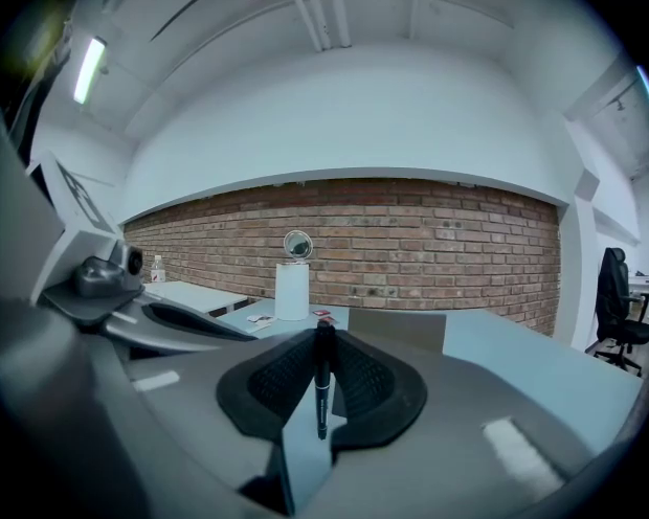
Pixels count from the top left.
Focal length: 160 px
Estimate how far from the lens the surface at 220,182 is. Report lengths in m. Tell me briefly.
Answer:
The depth at the surface at 220,182 is 0.793 m.
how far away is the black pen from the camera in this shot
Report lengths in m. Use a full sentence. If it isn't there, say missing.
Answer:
Measured from the camera, the black pen is 0.112 m away.
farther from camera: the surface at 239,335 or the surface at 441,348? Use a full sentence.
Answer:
In terms of distance to the camera, between the surface at 239,335 and the surface at 441,348 the larger belongs to the surface at 441,348.
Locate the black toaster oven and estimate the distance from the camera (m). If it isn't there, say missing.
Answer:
missing
